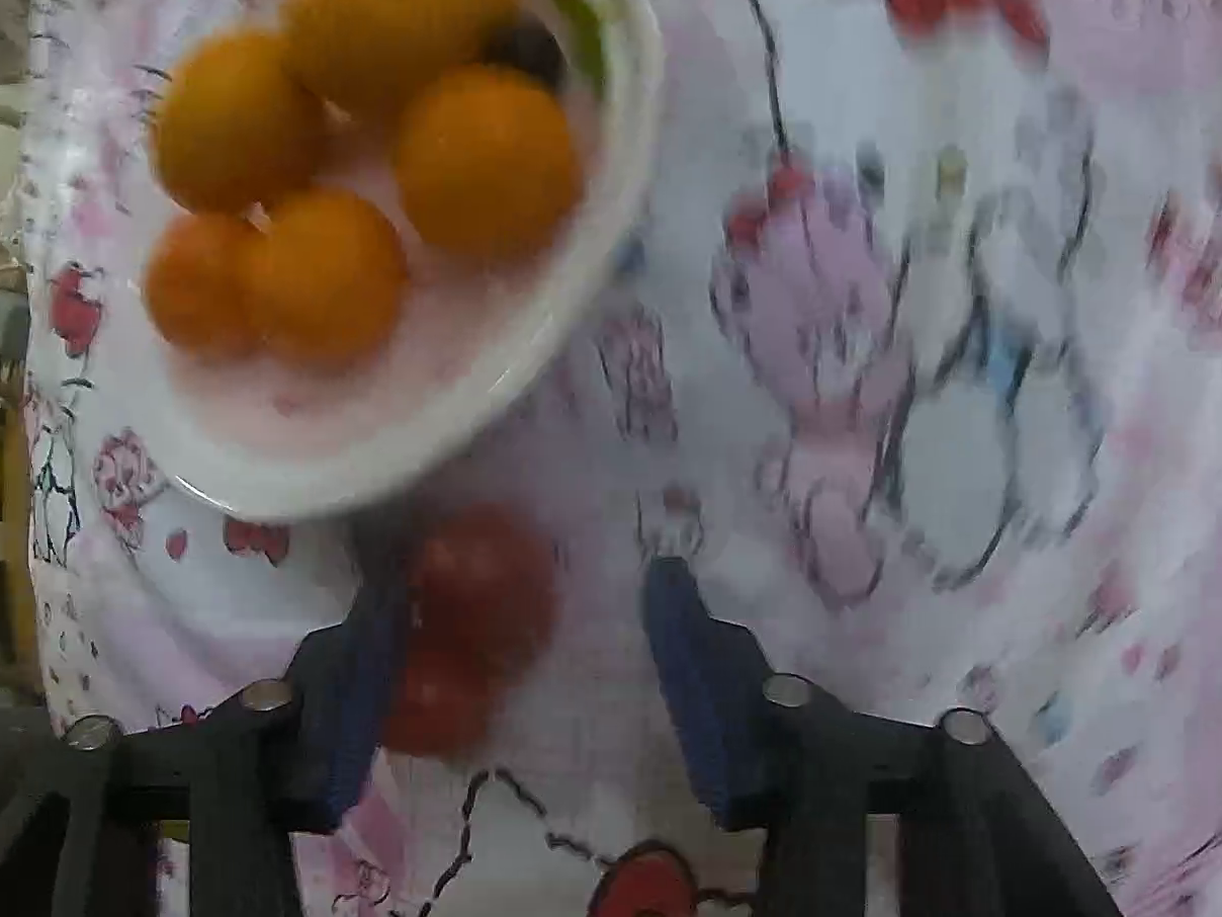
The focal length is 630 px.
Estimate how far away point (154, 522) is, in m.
0.186
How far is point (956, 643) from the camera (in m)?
0.088
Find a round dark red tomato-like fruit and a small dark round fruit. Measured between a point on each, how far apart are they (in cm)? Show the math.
Round dark red tomato-like fruit: pixel (482, 574), depth ≈ 12.2 cm
Small dark round fruit: pixel (527, 44), depth ≈ 13.3 cm
Gap across the image ≈ 12.3 cm
Depth gap = 13.3 − 12.2 = 1.1 cm
Distance = √(gap across the image² + depth gap²) = √(12.3² + 1.1²) = 12.3 cm
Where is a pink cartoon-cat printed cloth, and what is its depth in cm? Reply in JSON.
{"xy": [970, 350], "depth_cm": 8.6}
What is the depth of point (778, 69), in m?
0.110
